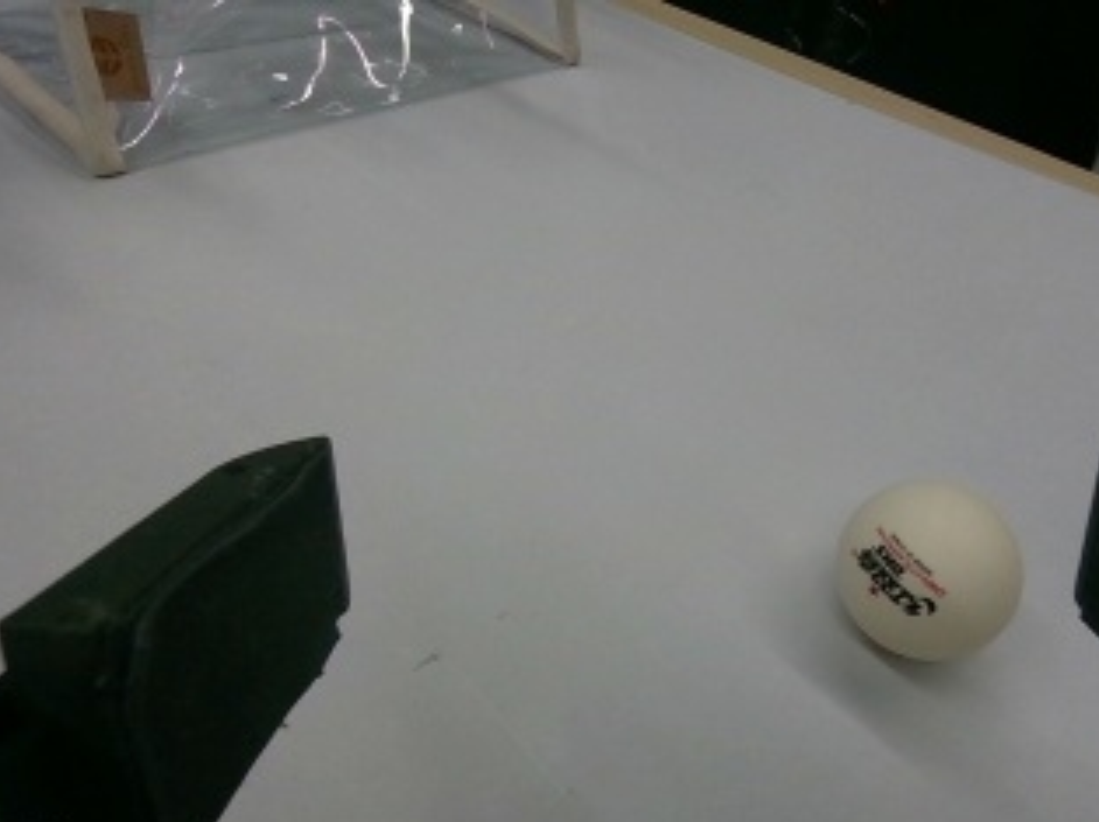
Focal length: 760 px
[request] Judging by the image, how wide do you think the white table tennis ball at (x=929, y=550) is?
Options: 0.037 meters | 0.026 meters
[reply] 0.037 meters
